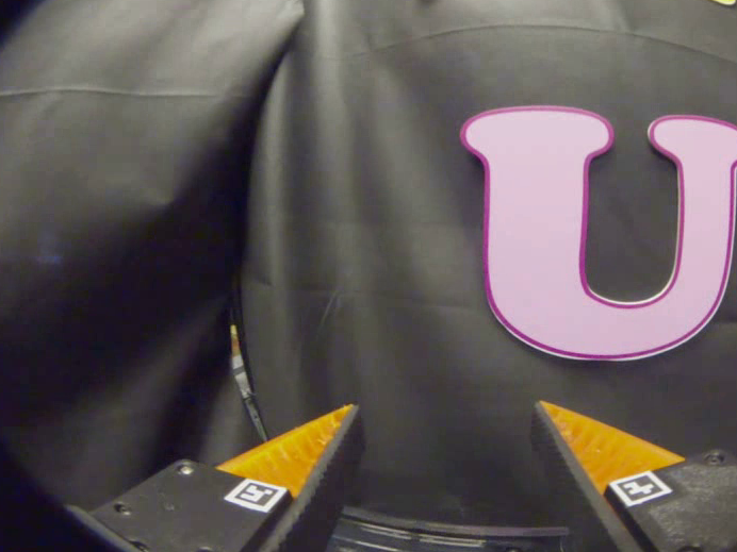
| range the surface at (711, 69) to the black cloth wall at (361, 216) | 47.0 cm |
| depth to the black cloth wall at (361, 216) | 37.5 cm |
| the surface at (711, 69) camera distance | 17.0 cm |
| farther from camera (the surface at (347, 83) vs the surface at (732, 358)) | the surface at (347, 83) |
